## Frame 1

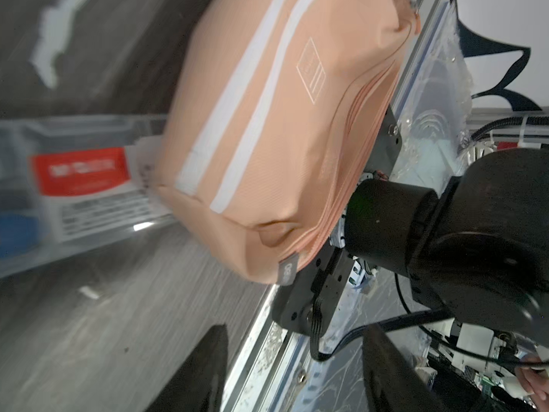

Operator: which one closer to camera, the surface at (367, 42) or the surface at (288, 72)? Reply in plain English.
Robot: The surface at (288, 72), by the look of it.
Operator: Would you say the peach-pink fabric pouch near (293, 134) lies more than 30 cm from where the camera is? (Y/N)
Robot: N
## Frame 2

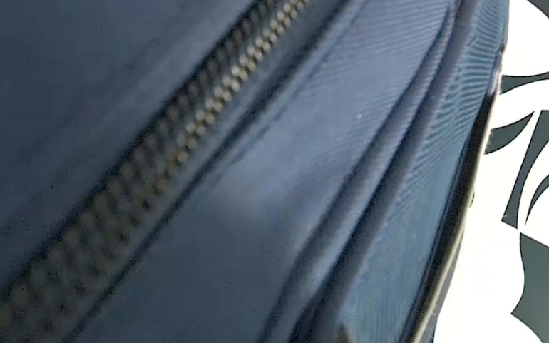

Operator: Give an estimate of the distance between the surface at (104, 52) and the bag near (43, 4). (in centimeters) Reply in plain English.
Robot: Roughly 0.8 cm in a straight line.
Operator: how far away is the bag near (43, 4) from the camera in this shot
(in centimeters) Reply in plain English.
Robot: Around 5.0 cm.
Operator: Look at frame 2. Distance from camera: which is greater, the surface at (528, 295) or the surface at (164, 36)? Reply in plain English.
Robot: It would be the surface at (528, 295).
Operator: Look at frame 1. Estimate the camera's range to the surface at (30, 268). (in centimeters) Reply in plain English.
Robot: Estimated at 9.8 cm.
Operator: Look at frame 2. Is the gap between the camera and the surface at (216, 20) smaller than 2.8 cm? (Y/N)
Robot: N
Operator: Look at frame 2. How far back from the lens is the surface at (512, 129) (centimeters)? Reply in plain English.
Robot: 69.1 cm from the camera.
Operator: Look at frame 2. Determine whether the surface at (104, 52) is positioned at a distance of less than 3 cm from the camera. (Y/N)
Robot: N
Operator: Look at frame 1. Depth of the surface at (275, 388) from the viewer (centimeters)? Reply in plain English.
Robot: Roughly 20.7 cm.
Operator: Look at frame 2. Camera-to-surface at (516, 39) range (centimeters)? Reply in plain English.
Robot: The depth is 67.9 cm.
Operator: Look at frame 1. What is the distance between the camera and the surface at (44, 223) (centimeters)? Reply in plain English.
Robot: Estimated at 9.0 cm.
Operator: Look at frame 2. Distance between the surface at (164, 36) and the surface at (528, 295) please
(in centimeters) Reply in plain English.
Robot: I'd say 75.8 cm.
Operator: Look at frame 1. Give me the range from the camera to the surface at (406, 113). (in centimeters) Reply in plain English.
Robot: The depth is 26.3 cm.
